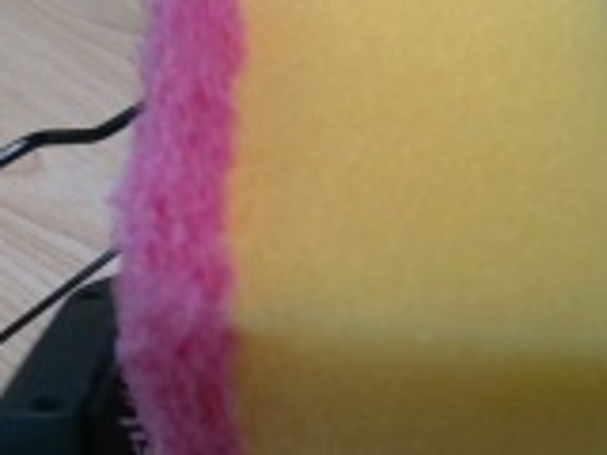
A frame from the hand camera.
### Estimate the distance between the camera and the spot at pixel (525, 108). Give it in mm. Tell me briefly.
Estimated at 38 mm.

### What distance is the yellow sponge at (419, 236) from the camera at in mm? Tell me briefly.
Looks like 34 mm.

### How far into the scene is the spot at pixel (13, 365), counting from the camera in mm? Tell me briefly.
The spot at pixel (13, 365) sits about 198 mm away.

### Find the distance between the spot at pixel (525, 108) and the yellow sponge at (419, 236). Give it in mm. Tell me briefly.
Approximately 9 mm.

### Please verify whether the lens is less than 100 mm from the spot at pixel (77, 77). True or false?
False

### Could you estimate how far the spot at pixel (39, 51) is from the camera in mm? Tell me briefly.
About 272 mm from the camera.

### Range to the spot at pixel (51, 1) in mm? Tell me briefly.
I'd say 288 mm.

